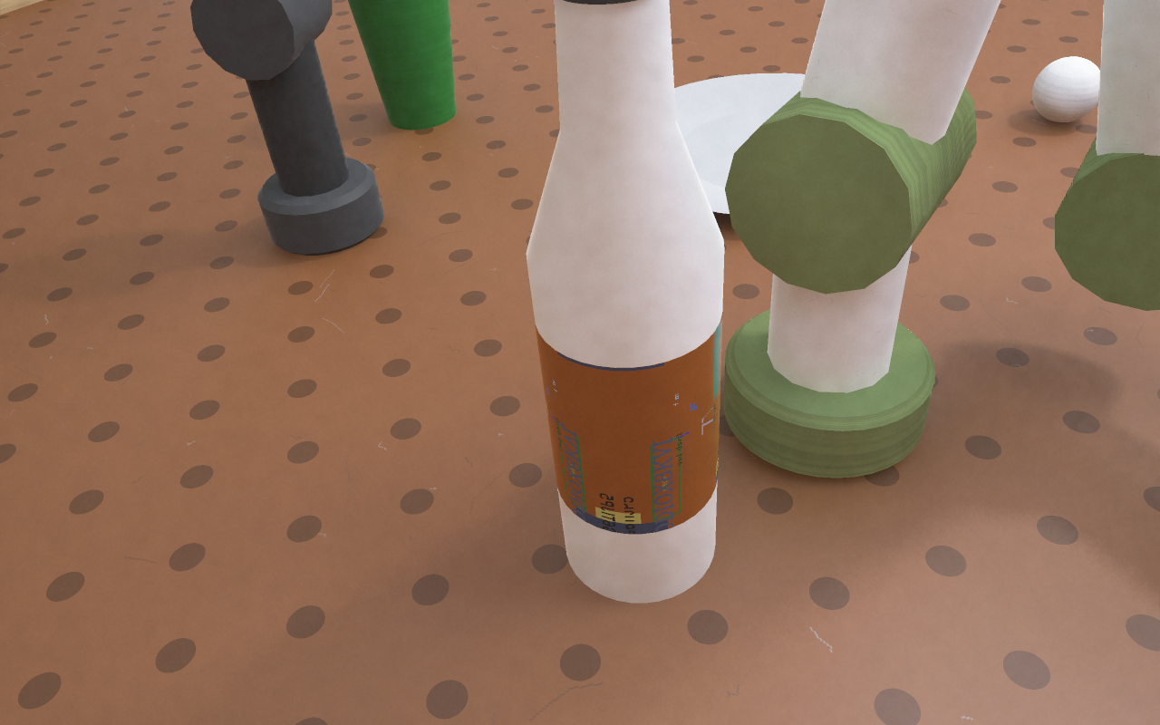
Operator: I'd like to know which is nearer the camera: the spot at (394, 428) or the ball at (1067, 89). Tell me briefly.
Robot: The spot at (394, 428) is nearer.
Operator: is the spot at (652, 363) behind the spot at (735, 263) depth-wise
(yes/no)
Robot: No
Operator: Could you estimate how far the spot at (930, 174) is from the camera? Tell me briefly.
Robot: The spot at (930, 174) sits about 29.3 centimeters away.
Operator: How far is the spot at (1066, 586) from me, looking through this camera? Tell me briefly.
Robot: Somewhere near 32.2 centimeters.
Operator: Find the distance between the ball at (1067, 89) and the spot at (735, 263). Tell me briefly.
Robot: Approximately 27.4 centimeters.
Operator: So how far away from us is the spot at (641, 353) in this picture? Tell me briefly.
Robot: 25.5 centimeters, roughly.
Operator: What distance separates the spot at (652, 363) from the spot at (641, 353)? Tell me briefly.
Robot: I get 0.6 centimeters.
